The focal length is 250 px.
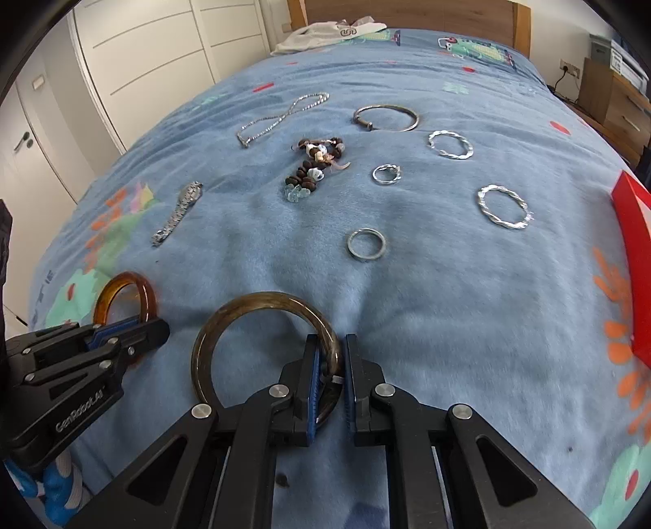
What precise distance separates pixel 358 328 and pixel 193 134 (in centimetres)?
36.0

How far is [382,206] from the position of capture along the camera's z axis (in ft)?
0.48

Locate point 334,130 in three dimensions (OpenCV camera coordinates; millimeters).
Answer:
(3, -143, 214)

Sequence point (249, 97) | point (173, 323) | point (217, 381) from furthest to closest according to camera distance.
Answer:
point (249, 97) → point (173, 323) → point (217, 381)

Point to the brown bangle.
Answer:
[252, 303]

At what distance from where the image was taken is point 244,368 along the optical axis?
110 millimetres

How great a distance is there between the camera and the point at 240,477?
4.1 cm

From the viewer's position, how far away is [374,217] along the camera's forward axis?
14.3 cm

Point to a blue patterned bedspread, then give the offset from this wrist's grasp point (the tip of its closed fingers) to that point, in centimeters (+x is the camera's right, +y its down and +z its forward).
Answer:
(447, 285), offset (5.5, -3.3, -1.7)

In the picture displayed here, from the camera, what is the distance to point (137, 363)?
120 mm

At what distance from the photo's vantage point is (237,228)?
161mm

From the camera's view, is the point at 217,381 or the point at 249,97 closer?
the point at 217,381

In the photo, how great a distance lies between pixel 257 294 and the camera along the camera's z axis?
0.12m

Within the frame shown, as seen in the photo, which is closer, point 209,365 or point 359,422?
point 359,422

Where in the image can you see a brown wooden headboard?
(427, 16)

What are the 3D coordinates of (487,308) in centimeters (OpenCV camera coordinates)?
(7.4, 1.4, 10.2)

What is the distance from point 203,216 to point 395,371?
0.17 metres

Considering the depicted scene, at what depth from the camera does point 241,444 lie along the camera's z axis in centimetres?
5.1

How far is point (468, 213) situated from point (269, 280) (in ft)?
0.41

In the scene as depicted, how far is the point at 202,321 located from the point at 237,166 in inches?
5.80
